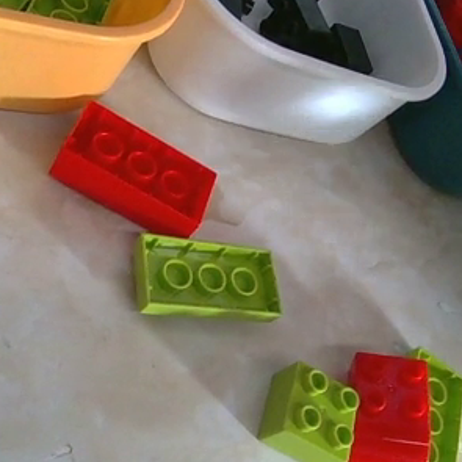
How should the green brick seen at column 210, row 277 be displaced, using the camera's left/right, up/down and forward/back directions, so that it sits where the red brick seen at column 132, row 166 is? Use centimeters. Positive means right and up and forward.
(-3.3, 4.6, -0.6)
If the gripper fingers can only open to 7.3 centimeters, is the red brick seen at column 132, row 166 too wide to fit between them? (Y/N)
N
